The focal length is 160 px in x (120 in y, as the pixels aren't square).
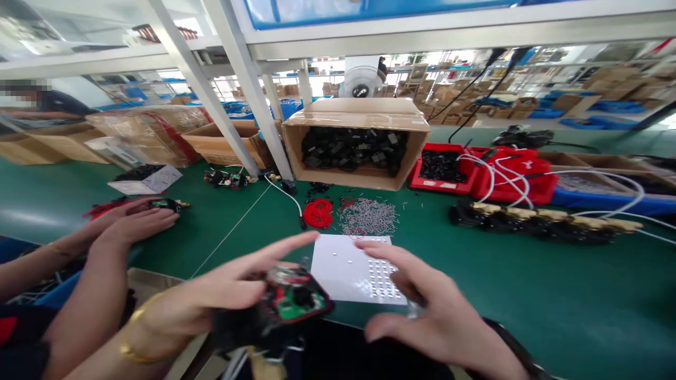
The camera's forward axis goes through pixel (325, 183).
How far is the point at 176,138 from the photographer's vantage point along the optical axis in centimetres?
68.8

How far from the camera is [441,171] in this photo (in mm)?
549

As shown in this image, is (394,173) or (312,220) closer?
(312,220)

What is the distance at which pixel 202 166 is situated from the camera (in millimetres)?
775

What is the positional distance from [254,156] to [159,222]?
37.7 cm

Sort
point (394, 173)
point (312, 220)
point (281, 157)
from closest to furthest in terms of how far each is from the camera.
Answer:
1. point (312, 220)
2. point (281, 157)
3. point (394, 173)

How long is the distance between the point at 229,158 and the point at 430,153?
33.16 inches

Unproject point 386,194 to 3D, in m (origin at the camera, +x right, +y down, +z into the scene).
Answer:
(0.205, 0.049, 0.547)

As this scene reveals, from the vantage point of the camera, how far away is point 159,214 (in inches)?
17.24

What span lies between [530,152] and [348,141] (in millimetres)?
569

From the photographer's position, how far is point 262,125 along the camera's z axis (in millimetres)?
423

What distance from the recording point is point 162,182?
0.642m

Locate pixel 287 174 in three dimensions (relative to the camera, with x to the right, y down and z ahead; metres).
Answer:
(-0.135, -0.045, 0.590)

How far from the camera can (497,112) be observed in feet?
13.403

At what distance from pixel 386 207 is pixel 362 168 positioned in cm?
25.3

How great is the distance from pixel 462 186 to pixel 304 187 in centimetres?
50.0

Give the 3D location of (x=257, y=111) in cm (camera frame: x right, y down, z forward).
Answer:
(-16.0, -22.6, 39.0)

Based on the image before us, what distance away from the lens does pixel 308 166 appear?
0.672 metres

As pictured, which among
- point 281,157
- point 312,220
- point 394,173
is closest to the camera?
point 312,220

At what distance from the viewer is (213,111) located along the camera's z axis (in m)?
0.433

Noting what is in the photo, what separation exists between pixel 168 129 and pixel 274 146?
528mm
